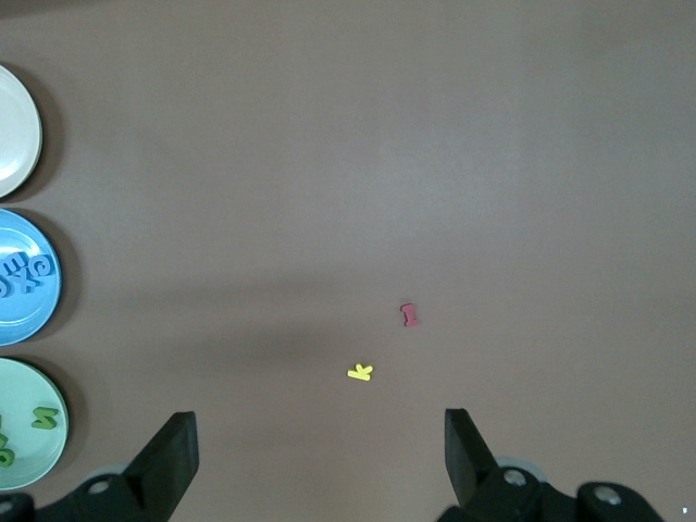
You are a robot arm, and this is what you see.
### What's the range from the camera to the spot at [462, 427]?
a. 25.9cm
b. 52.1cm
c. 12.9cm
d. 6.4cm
c

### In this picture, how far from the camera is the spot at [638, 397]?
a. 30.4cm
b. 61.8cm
b

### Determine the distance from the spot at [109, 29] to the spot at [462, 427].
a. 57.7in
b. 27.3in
b

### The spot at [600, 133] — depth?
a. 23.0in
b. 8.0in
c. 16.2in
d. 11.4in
a

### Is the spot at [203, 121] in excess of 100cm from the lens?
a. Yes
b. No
b

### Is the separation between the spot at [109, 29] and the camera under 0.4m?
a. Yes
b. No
b

